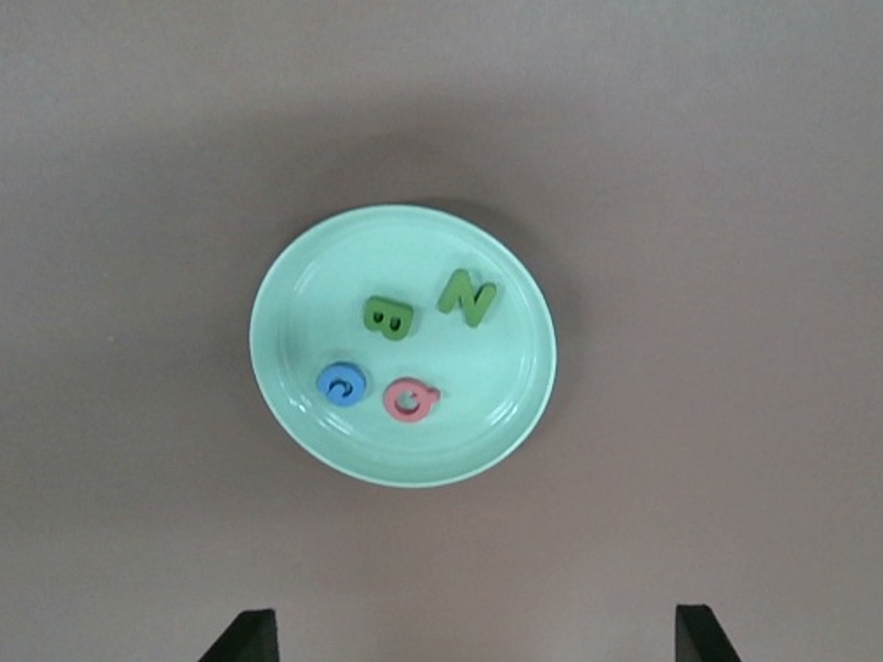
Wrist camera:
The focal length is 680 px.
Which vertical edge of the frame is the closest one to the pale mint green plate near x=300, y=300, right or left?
Left
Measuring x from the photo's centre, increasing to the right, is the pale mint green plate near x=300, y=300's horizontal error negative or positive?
Negative
